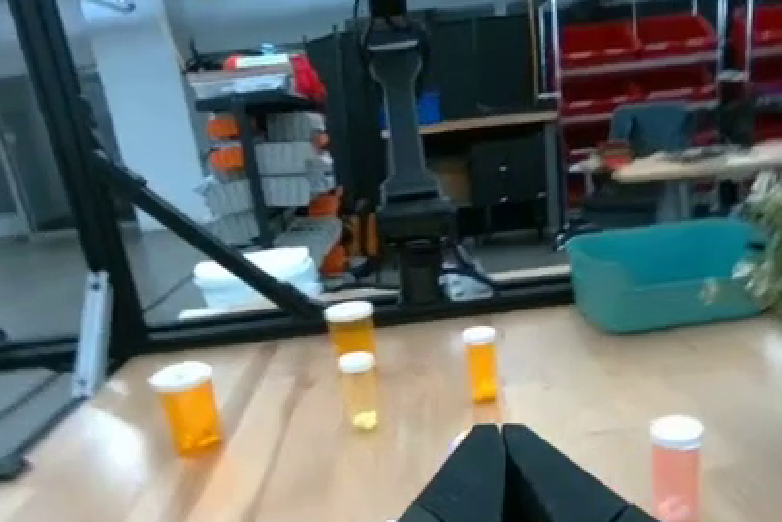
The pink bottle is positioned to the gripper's right.
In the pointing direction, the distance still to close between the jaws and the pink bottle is 204 millimeters.
